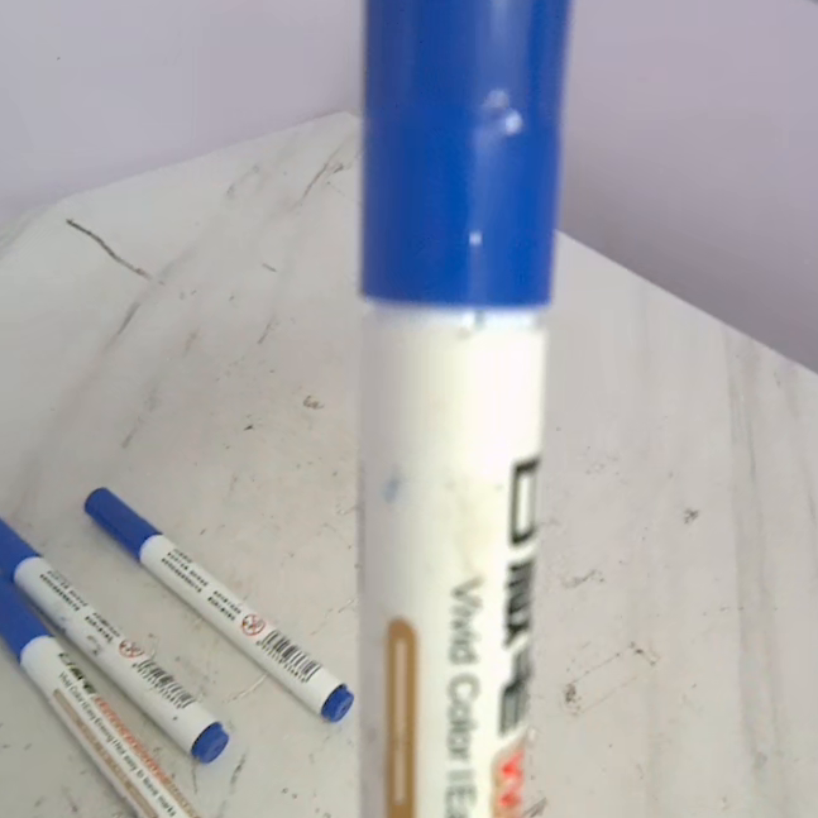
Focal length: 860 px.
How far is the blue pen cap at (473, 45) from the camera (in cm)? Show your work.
True size ≈ 1.1 cm
Edge pixels: (367, 45), (565, 45)
Apparent size = 565 - 367 = 198 px
Distance from the camera = focal length * true size / apparent size = 860 * 1.1 / 198 = 4.8 cm
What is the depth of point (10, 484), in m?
0.363
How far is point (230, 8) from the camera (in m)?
0.552
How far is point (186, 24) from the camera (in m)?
0.532
